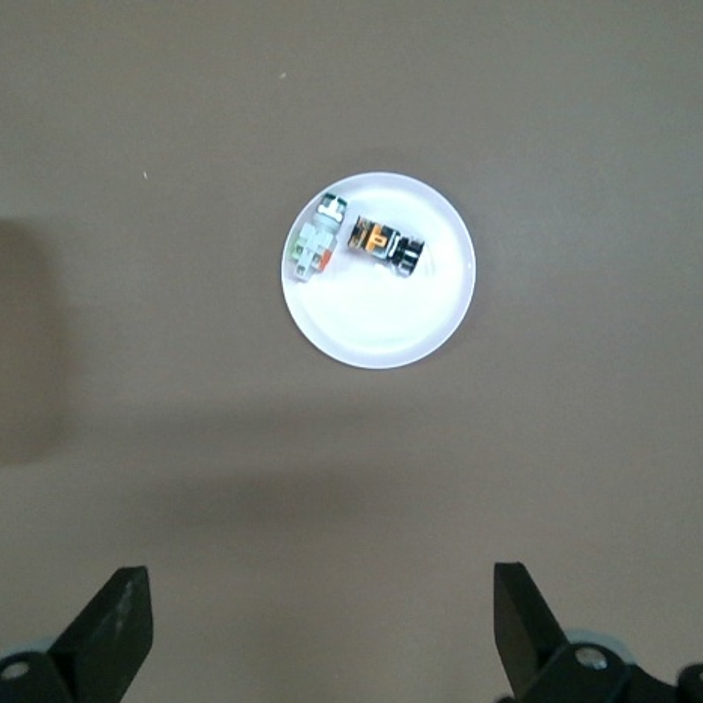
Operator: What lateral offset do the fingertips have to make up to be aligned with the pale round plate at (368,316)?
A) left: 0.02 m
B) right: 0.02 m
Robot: B
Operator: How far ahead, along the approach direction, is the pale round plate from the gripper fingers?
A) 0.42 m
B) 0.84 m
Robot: A
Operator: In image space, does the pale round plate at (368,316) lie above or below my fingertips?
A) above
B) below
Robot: A
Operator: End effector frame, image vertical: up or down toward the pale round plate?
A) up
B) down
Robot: A
